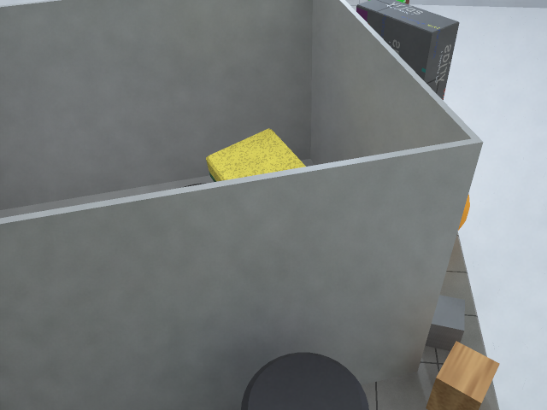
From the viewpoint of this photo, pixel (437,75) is 47.6 centimetres away.
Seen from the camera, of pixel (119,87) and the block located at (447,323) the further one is pixel (119,87).
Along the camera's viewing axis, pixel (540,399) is 124.4 centimetres out.
